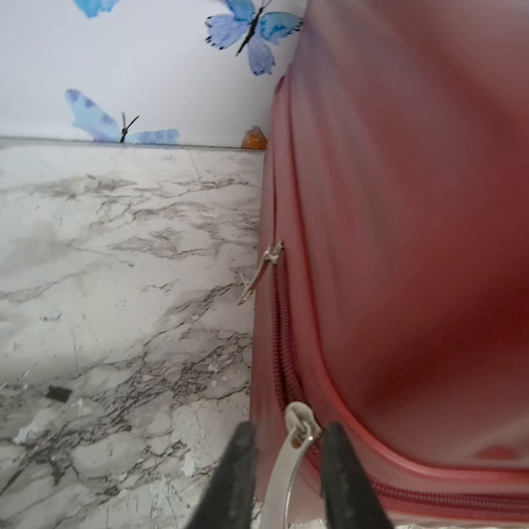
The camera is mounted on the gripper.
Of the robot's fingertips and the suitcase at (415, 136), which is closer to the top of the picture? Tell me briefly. The suitcase at (415, 136) is closer to the top edge than the robot's fingertips.
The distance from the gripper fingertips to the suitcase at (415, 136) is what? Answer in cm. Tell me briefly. 10.1 centimetres from the fingertips.
